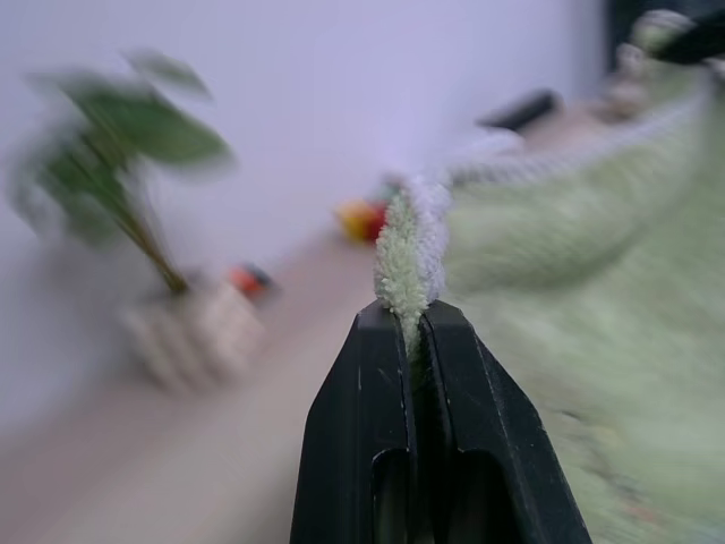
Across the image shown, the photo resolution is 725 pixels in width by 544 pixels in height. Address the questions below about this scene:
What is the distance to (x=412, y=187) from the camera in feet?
0.322

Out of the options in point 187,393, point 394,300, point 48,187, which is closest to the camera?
point 394,300

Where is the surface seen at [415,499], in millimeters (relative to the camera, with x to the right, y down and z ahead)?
(7, 31, 62)

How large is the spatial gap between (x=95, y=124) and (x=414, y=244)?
32.3cm

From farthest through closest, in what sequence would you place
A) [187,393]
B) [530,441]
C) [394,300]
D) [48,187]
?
1. [187,393]
2. [48,187]
3. [394,300]
4. [530,441]

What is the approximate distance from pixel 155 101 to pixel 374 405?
1.183 ft

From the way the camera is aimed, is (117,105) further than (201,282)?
No

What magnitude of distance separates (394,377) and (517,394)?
19 mm

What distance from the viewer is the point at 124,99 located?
12.98 inches

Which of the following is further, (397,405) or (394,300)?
(394,300)

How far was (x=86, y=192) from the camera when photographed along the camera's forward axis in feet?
1.057

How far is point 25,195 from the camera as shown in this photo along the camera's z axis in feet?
1.055

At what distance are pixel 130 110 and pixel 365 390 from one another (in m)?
0.346

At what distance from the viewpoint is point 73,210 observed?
1.070ft

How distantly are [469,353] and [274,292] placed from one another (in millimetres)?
480

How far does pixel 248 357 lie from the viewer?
433 millimetres

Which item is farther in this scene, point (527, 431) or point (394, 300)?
point (394, 300)

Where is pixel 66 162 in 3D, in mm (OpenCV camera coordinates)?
(-215, -81, 321)

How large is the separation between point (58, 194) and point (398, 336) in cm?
34.2

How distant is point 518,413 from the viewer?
2.54 inches

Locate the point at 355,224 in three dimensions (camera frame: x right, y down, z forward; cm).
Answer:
(-1.0, -6.1, 56.8)

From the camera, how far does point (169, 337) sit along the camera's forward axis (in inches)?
15.80

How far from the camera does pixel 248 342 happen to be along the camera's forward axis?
0.442 meters
